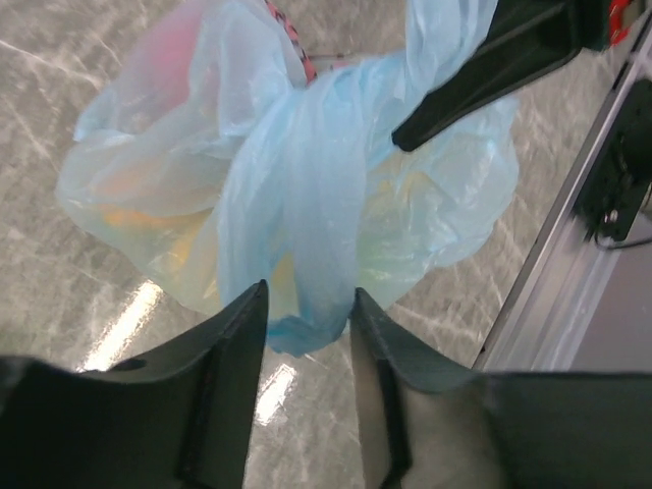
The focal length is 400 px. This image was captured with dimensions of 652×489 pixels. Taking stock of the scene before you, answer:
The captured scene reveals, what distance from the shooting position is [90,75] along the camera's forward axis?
0.312 metres

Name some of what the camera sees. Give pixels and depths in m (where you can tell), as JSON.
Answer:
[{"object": "plastic bag", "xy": [305, 205], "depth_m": 0.151}, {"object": "fake fruits", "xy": [143, 216]}]

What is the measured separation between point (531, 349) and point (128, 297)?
375 millimetres

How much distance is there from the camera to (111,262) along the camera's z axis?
30.4 centimetres

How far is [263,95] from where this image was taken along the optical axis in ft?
0.550

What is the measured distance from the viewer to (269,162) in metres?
0.156

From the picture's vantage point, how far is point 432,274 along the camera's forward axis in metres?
0.374

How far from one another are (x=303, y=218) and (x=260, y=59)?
7.5 centimetres

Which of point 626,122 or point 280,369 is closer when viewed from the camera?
point 280,369

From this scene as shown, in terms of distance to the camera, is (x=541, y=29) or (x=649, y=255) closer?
(x=541, y=29)

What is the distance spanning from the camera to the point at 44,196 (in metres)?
0.296

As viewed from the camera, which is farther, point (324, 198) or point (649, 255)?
point (649, 255)

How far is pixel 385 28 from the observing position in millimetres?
386

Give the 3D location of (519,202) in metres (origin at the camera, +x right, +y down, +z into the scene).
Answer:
(0.201, -0.046, 0.410)

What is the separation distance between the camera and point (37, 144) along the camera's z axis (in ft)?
0.976

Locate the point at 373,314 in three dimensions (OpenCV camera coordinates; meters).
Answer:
(0.014, 0.019, 0.113)

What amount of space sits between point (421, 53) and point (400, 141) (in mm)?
43

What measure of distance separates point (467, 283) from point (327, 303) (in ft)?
0.869
